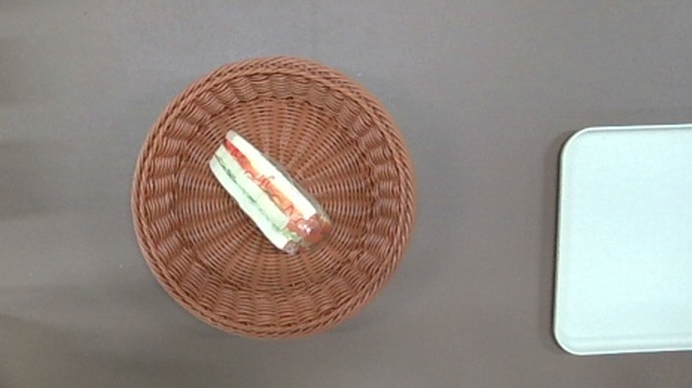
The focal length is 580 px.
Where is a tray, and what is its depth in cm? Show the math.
Pixel: (648, 213)
Edges: (646, 127), (646, 350)
Size in pixels = 350 − 127 = 223 px
Real size ≈ 25.2 cm
Depth = focal length × real size ÷ size in pixels = 580 × 25.2 ÷ 223 = 65.5 cm
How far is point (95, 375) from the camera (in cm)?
65.1
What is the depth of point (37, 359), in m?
0.647
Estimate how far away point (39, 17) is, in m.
0.589
